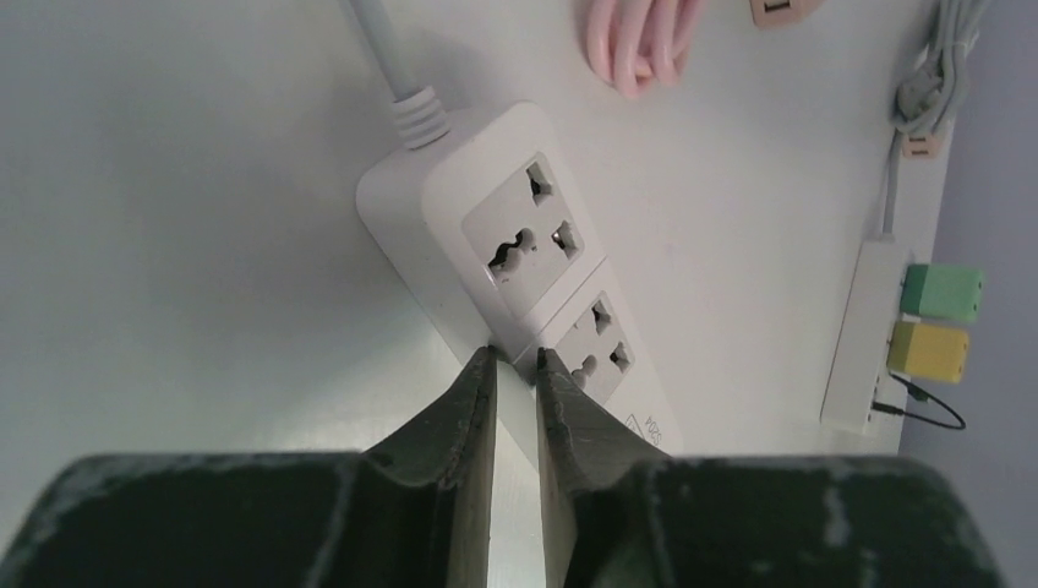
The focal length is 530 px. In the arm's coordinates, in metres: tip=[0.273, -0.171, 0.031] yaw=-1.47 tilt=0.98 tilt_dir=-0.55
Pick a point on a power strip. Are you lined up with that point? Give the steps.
Power strip: pixel (526, 257)
Going straight down, the gripper lands at: (464, 342)
Error right in the image: about -0.002 m
Error up in the image: about 0.029 m
Image right, in the arm's axes = (cos(yaw), sin(yaw)) = (cos(-1.47), sin(-1.47)) = (0.101, -0.995)
Image up, in the arm's axes = (-sin(yaw), cos(yaw)) = (0.995, 0.101)
Move = error right * image right + error up * image up = -0.002 * (0.101, -0.995) + 0.029 * (0.995, 0.101) = (0.029, 0.005) m
Goal = tip + move = (0.273, -0.171) + (0.029, 0.005) = (0.302, -0.166) m
Length of the move = sqrt(0.029^2 + 0.005^2) = 0.029 m
Lined up (within 0.02 m)? 0.029 >= 0.02, so no
